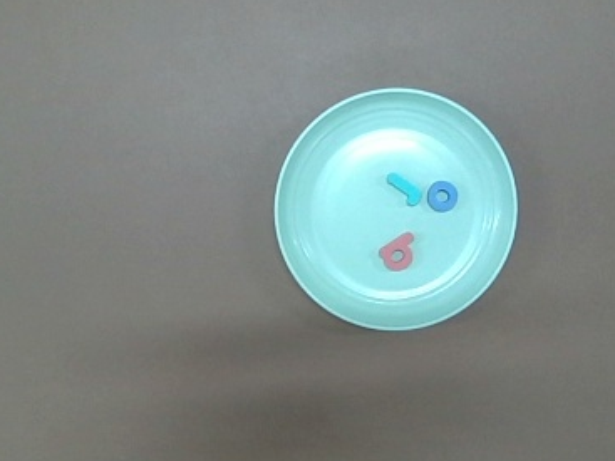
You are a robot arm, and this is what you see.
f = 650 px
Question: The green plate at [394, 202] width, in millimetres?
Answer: 196 millimetres

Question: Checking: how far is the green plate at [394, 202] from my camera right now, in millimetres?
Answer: 545 millimetres

